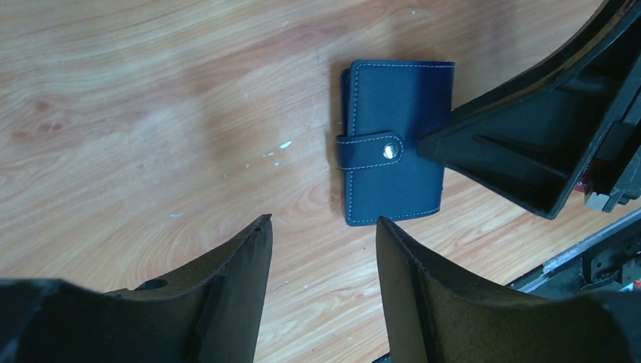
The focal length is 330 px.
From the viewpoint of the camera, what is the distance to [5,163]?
0.164 m

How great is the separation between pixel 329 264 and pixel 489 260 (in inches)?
6.07

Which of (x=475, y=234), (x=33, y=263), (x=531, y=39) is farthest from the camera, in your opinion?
(x=475, y=234)

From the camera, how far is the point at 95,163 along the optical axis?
17.6 cm

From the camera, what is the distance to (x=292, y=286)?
239 mm

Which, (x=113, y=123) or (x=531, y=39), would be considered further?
(x=531, y=39)

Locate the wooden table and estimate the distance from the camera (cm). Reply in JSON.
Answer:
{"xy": [151, 113], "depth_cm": 17.7}

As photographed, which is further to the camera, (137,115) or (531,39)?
(531,39)

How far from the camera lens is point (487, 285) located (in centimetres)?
7.8

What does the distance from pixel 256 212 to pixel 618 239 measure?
36.7 cm

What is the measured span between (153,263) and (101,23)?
13.6cm

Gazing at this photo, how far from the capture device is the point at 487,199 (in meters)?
0.271

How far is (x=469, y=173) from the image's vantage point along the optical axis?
18.5cm

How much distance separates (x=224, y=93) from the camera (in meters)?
0.185

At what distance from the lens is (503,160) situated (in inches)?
6.82

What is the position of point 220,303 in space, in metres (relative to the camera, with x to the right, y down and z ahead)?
(-0.024, 0.027, 0.074)

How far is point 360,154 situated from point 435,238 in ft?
0.374

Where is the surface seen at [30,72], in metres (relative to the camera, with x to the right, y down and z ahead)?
(-0.143, -0.054, 0.156)

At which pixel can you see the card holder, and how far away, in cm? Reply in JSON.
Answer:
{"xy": [393, 144], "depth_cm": 20.3}
